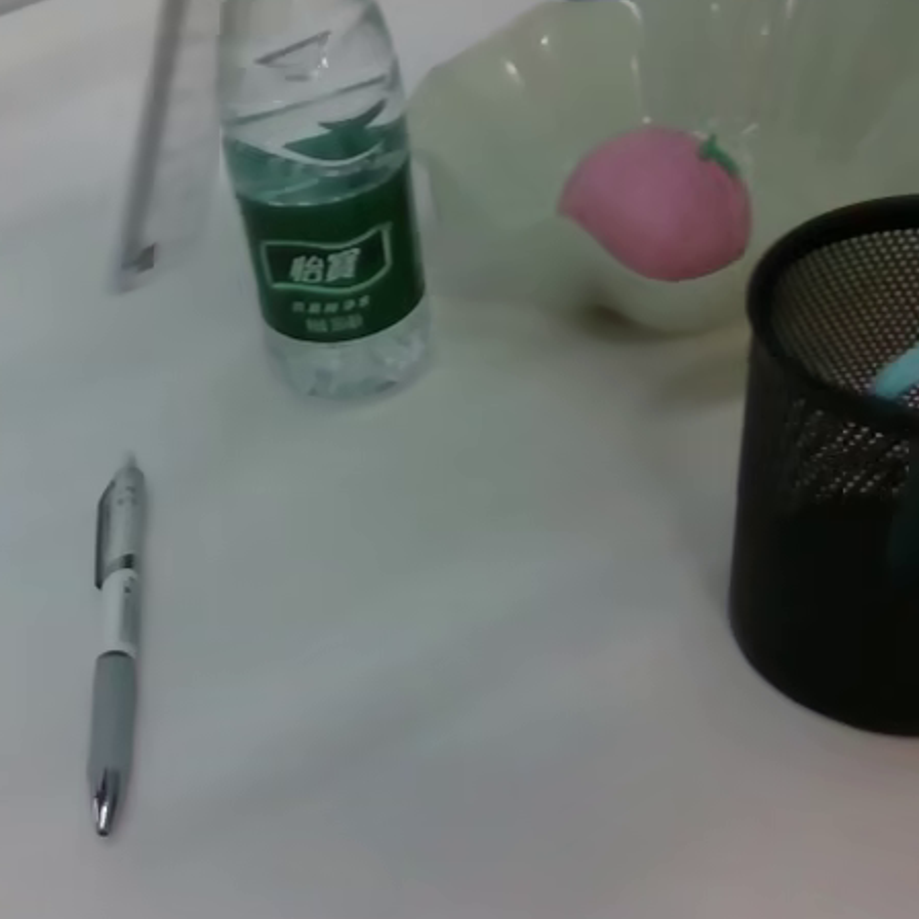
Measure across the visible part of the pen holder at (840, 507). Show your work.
Actual size ≈ 12.1 cm
Opposite edges: (835, 212), (835, 716)
Size in pixels = 716 - 212 = 504 px
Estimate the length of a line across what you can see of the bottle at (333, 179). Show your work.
Actual size ≈ 5.6 cm
Opposite edges: (234, 190), (410, 171)
Size in pixels = √((410 - 234)² + (190 - 171)²) = 177 px
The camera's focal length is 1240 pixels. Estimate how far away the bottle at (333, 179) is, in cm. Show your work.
Distance = focal length × actual size / size in pixels = 1240 × 5.6 / 177 = 39.2 cm
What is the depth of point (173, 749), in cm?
33.9
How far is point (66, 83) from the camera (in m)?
0.71
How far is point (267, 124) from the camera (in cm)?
37.5
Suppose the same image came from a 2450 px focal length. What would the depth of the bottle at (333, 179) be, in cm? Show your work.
Distance = focal length × actual size / size in pixels = 2450 × 5.6 / 177 = 77.5 cm
